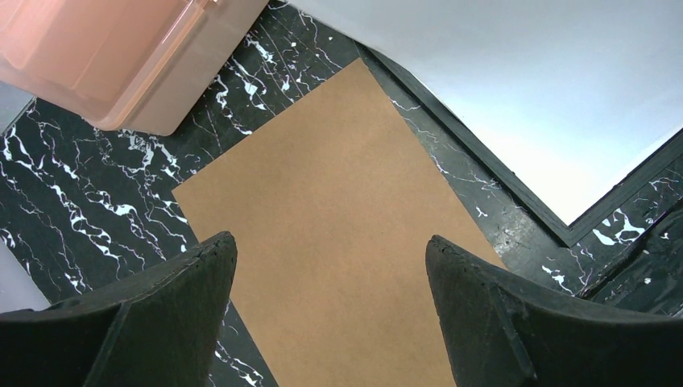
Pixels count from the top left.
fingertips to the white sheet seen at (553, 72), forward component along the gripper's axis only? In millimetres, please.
approx. 276 mm
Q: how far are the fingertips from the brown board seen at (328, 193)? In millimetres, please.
approx. 279 mm
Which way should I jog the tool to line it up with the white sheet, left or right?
right
